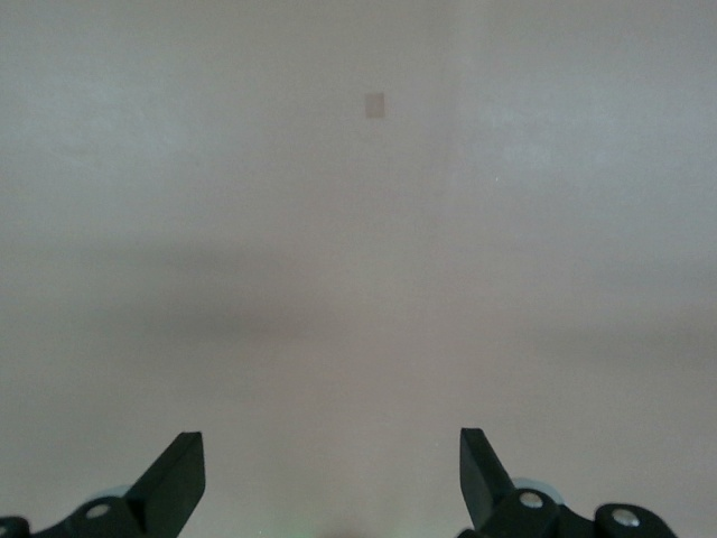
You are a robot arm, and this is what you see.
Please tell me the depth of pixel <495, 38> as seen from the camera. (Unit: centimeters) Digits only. 51.1
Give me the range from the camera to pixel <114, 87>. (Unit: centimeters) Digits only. 53.5
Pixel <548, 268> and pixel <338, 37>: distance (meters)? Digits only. 0.391
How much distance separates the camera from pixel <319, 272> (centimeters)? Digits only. 57.9
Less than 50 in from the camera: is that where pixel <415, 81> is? Yep
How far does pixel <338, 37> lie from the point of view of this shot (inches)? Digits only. 20.3
